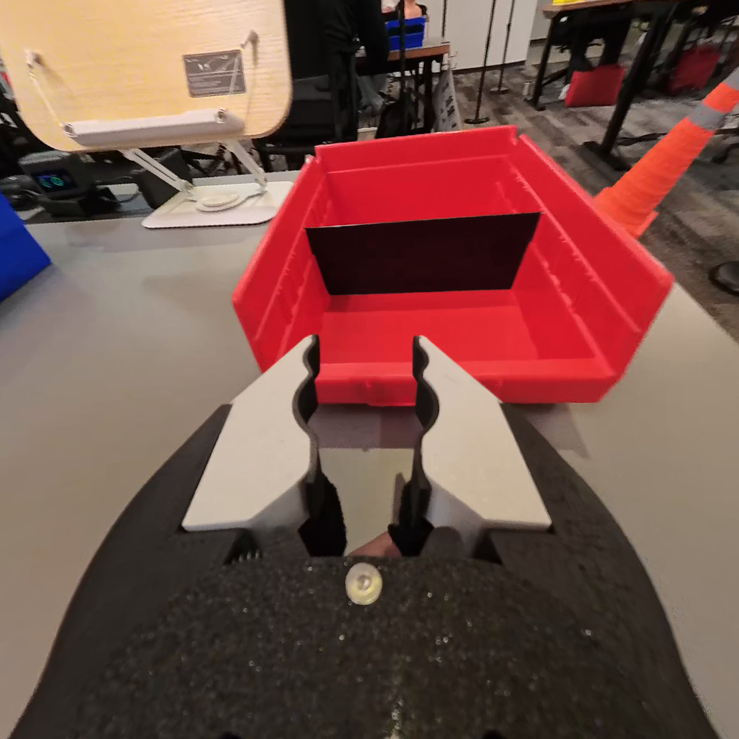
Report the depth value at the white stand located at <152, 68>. about 36.1 cm
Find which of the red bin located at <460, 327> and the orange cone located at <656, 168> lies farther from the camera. the orange cone
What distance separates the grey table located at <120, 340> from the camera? about 31.6 cm
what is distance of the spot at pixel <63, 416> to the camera about 25.6 cm
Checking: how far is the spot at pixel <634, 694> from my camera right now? about 3.9 cm
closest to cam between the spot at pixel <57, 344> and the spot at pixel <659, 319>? the spot at pixel <659, 319>
